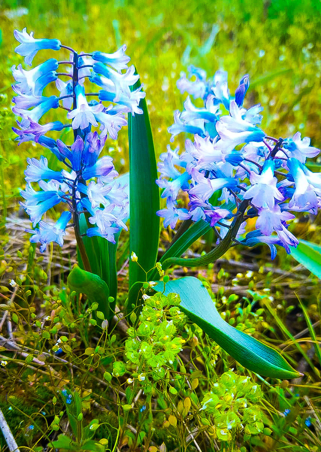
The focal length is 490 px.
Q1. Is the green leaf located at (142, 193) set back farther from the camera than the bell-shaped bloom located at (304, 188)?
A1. yes

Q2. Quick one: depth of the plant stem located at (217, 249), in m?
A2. 0.305 m

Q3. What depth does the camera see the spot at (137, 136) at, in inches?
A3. 13.1 in

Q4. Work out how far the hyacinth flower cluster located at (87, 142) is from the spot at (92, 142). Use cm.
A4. 0.3 cm

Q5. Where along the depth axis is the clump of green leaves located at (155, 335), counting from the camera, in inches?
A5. 11.3 in

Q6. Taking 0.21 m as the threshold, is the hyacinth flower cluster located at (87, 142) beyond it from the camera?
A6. yes

